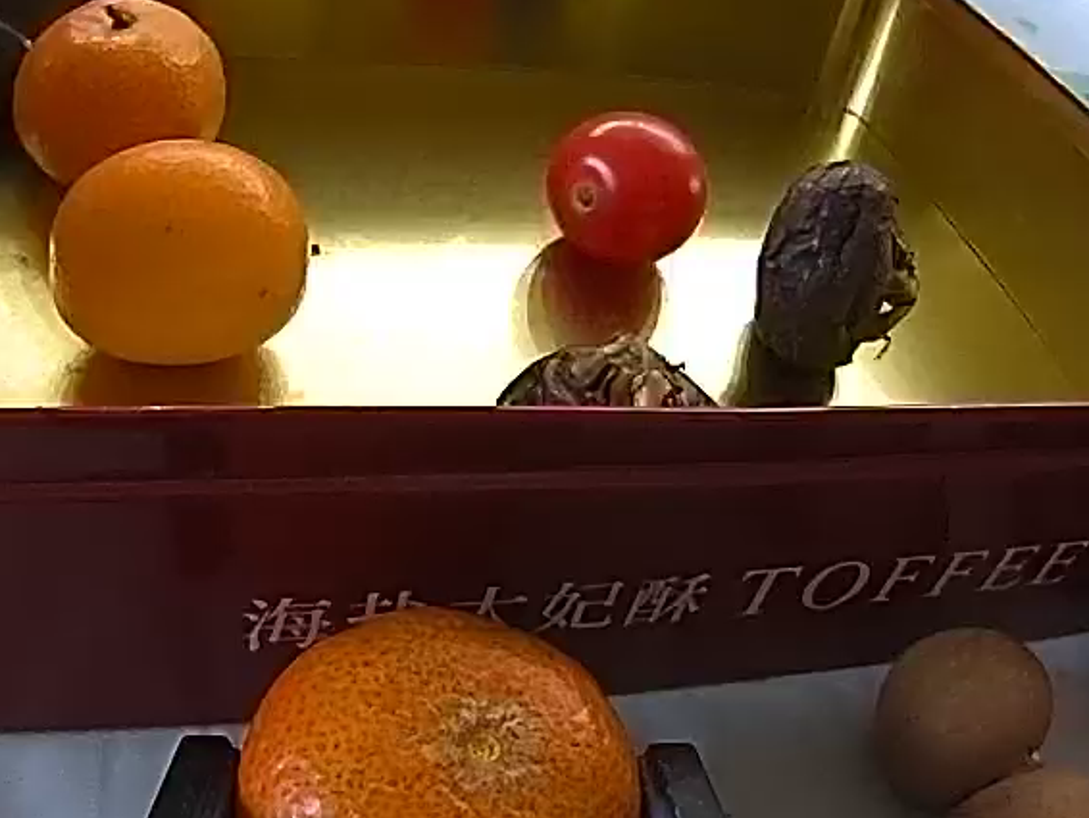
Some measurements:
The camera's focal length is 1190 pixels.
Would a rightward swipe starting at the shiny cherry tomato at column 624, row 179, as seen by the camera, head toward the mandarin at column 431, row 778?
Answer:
No
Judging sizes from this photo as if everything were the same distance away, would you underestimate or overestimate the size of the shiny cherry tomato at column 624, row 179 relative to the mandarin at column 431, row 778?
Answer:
Underestimate
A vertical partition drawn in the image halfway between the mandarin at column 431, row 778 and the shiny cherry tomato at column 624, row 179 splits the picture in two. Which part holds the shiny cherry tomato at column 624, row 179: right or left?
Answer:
Right
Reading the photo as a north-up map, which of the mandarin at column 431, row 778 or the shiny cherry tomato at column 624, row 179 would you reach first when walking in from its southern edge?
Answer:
The mandarin
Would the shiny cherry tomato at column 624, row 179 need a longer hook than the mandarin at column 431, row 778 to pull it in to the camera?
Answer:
Yes
